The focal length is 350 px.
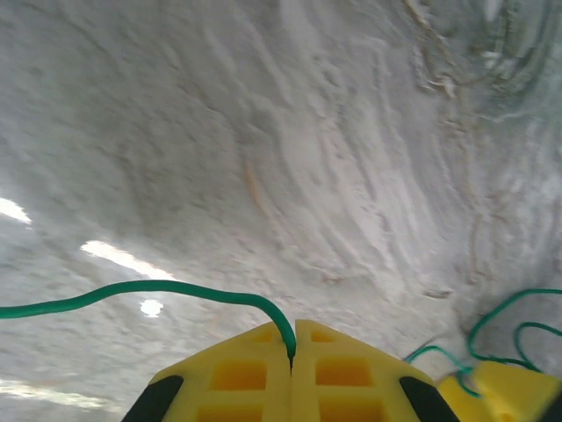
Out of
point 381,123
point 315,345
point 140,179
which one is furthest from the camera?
point 381,123

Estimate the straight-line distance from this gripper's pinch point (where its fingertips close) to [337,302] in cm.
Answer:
7.0

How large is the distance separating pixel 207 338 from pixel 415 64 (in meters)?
0.128

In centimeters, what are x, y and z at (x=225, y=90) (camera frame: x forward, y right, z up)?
(9.8, -1.7, 3.4)

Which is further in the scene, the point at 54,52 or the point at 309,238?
the point at 309,238

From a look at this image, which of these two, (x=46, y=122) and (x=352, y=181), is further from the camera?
(x=352, y=181)

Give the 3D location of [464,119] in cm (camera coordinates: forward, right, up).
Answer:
(14.4, 7.5, 3.9)

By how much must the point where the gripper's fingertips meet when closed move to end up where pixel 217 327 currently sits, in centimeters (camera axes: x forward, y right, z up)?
(4.1, -2.8, -1.0)

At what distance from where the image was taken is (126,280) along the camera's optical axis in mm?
109

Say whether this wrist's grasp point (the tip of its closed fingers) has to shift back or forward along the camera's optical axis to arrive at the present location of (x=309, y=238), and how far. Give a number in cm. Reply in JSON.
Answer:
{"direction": "forward", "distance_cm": 4.2}

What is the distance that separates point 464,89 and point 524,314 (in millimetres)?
211

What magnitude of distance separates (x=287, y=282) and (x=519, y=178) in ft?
0.452

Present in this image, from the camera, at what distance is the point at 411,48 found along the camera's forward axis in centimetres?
11.8

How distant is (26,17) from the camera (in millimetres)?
73

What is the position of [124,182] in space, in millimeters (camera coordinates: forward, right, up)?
(96, -45, 8)

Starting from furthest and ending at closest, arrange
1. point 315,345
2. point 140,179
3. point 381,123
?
point 381,123 > point 140,179 > point 315,345

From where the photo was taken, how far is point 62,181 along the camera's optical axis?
89 mm

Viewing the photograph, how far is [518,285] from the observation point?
235mm

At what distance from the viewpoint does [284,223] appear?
127 millimetres

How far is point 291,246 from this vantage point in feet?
0.434

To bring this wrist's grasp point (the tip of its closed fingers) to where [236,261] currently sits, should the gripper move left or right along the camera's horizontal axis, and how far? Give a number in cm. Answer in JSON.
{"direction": "left", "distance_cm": 1.9}

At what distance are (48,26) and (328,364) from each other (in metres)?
0.095

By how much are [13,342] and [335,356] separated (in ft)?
0.318

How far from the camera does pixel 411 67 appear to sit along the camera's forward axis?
0.122 metres

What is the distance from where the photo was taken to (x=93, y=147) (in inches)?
3.52

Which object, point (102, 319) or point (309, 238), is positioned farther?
point (309, 238)

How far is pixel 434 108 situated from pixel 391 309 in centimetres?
10.3
